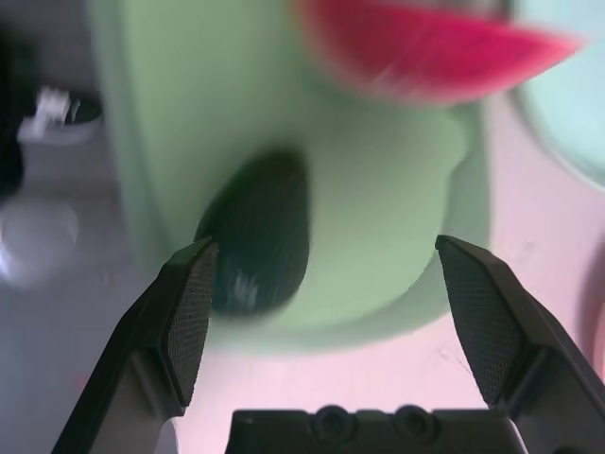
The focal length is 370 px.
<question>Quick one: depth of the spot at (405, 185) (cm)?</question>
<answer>roughly 21.9 cm</answer>
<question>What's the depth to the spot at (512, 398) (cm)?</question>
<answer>roughly 8.2 cm</answer>
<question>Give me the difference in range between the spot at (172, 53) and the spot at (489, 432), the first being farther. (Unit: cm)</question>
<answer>roughly 15.3 cm</answer>
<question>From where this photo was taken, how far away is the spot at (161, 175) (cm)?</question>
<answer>roughly 21.7 cm</answer>
